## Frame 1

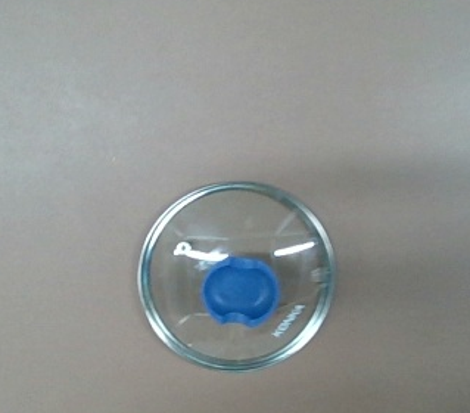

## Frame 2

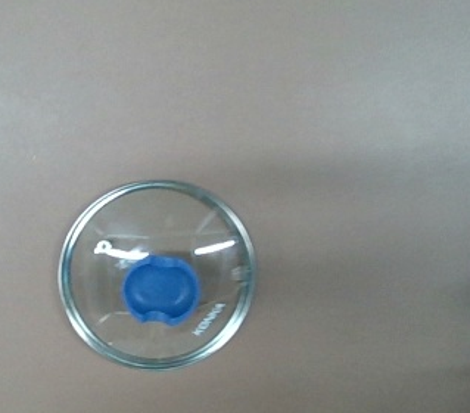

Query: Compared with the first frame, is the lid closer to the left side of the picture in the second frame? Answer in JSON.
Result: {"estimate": "yes"}
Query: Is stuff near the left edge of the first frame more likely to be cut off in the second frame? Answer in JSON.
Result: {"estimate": "yes"}
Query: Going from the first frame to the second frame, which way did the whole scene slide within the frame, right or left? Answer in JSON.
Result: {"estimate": "left"}
